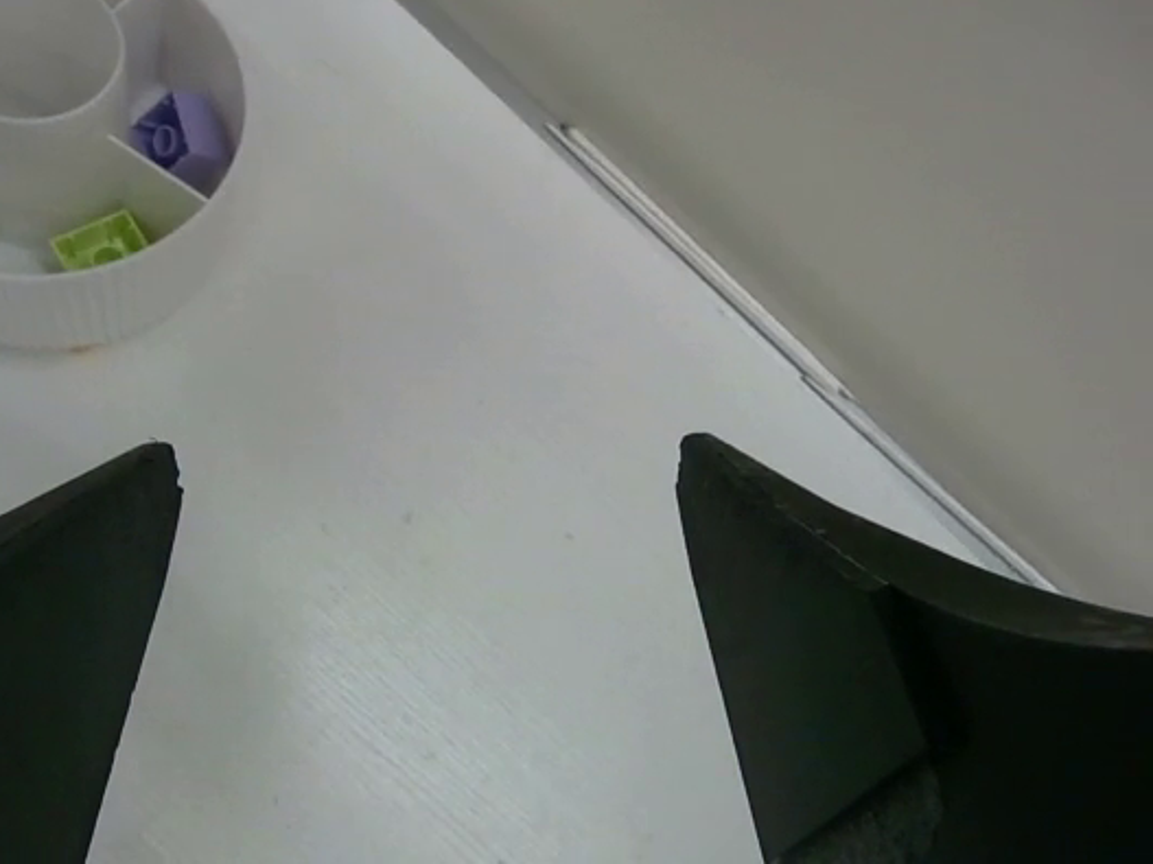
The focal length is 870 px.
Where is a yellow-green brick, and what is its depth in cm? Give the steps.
Location: (101, 237)
Endpoints: (55, 260), (138, 227)
Apparent size = √((138 − 55)² + (260 − 227)²) = 89 px
Physical size ≈ 3.3 cm
Distance from the camera = focal length × physical size ÷ apparent size = 870 × 3.3 ÷ 89 = 32.3 cm
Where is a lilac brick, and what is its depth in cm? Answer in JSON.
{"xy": [182, 134], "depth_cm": 34.7}
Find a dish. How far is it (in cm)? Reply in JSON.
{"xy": [14, 320], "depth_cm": 30.9}
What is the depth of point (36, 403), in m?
0.351
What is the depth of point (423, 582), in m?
0.376
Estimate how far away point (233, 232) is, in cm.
40.4
